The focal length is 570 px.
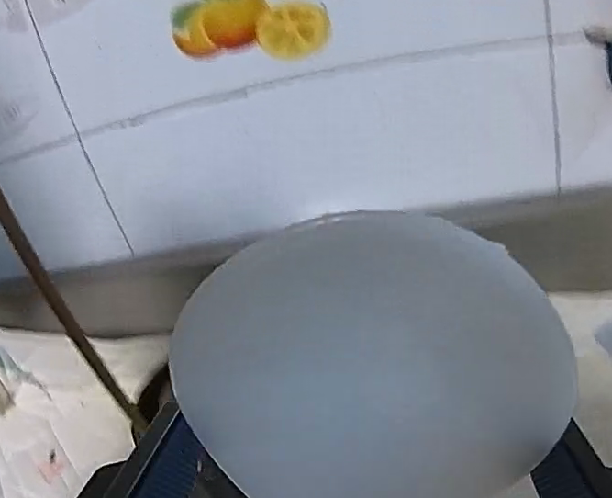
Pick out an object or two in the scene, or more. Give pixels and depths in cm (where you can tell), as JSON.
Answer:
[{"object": "chopstick", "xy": [29, 267]}, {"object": "pale blue plastic rice spoon", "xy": [369, 378], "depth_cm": 10.1}]

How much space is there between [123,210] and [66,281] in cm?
8.9

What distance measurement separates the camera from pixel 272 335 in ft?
0.343

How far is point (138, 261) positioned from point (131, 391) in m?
0.123

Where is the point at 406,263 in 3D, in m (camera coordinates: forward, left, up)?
(0.102, -0.018, -0.003)

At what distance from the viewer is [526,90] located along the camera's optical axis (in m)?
0.329

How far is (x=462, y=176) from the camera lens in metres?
0.373

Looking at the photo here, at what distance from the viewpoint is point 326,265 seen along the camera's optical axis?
0.341 feet

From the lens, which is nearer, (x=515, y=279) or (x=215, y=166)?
(x=515, y=279)

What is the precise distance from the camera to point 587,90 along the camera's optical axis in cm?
32.2

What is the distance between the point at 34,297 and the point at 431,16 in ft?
1.290

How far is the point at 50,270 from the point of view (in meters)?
0.472

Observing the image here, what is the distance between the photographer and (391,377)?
100 mm

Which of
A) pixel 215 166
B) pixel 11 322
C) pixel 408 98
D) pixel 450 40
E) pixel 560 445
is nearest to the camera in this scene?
pixel 560 445

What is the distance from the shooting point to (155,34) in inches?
13.35

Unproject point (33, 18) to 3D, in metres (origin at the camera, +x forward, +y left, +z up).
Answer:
(0.338, 0.194, 0.159)

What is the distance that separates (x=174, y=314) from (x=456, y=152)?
0.249m

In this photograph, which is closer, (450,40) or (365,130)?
(450,40)
